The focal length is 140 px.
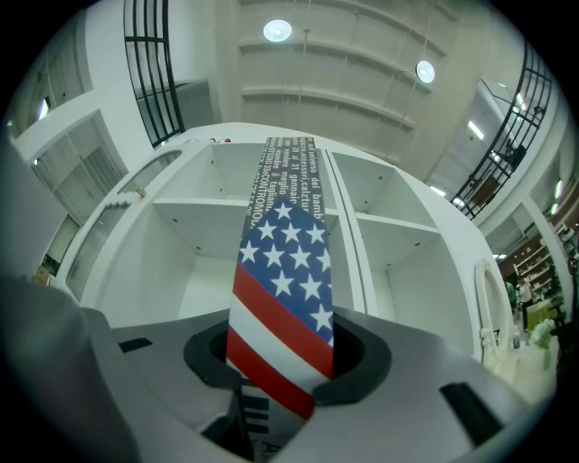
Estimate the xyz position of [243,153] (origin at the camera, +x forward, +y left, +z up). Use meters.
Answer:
(0.446, 0.168, 0.296)

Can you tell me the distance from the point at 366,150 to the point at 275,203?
4.37m

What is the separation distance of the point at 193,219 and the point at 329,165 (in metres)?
0.38

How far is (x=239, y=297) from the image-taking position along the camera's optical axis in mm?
70

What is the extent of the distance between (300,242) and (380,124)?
4.33 metres

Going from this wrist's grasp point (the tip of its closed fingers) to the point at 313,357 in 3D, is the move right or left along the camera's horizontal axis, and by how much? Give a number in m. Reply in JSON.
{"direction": "right", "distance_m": 0.019}

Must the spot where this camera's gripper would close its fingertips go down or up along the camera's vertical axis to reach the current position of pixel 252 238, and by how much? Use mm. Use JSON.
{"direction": "up", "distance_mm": 50}

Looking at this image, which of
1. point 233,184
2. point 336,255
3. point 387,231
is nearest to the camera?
point 336,255

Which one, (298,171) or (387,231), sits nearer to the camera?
(298,171)

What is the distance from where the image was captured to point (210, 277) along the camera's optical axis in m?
0.38

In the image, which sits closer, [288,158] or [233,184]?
[288,158]

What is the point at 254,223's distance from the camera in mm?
93

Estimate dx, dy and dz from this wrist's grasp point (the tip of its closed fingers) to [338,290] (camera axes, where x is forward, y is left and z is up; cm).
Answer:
(9.2, -8.4, -3.7)

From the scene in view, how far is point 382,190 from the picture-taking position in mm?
503

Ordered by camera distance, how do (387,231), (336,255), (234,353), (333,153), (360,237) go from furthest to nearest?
1. (333,153)
2. (387,231)
3. (336,255)
4. (360,237)
5. (234,353)

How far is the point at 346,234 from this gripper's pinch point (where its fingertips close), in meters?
0.15

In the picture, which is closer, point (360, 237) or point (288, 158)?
point (288, 158)

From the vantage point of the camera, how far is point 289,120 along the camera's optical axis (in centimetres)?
281.4

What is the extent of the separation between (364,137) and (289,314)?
14.060 feet

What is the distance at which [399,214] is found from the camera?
1.317ft

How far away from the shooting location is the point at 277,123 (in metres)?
2.88

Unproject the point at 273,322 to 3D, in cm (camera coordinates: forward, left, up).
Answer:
(6.4, 0.8, -4.7)

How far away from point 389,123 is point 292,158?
4373 mm

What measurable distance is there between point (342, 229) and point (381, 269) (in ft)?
1.09

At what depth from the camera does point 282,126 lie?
2926mm

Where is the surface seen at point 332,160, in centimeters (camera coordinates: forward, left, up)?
(37.9, -13.1, 22.4)

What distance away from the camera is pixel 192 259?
1.275 feet
